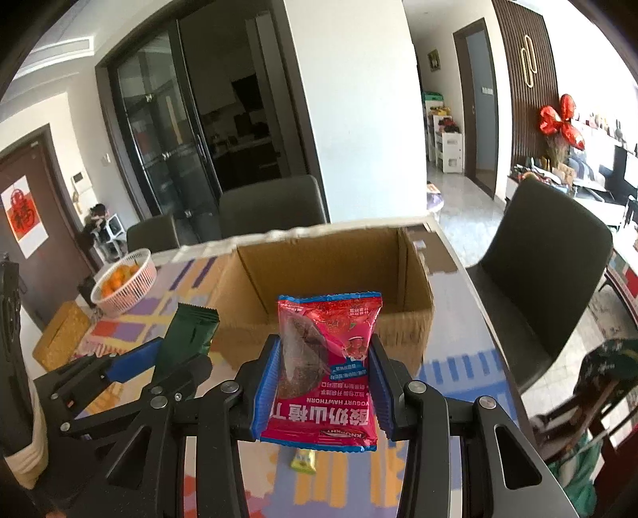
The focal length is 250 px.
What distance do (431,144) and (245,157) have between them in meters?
2.83

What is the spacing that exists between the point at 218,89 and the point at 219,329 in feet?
12.54

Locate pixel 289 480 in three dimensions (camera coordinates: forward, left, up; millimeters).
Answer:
(211, 39, -240)

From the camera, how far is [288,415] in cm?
9.5

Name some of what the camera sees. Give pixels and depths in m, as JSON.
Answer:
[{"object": "red yogurt hawthorn snack bag", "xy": [331, 375], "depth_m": 0.102}]

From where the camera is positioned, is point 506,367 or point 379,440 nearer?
point 379,440

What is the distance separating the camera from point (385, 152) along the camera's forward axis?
46.58 inches

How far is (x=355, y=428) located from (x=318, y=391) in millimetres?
24

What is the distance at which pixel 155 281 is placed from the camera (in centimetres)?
62.2

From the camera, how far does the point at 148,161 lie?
1414mm

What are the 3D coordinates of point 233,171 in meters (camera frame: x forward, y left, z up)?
(3.198, 1.297, 1.511)

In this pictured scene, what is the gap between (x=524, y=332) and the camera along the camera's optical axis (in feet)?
1.66

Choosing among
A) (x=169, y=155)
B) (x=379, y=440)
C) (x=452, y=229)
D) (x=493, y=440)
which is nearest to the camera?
(x=493, y=440)

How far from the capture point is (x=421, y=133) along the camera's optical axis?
3.545ft

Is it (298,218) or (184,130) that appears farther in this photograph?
(184,130)

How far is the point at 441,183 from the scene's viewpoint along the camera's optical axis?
267.7cm

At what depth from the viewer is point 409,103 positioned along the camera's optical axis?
987mm

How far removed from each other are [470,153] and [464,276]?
10.701 feet
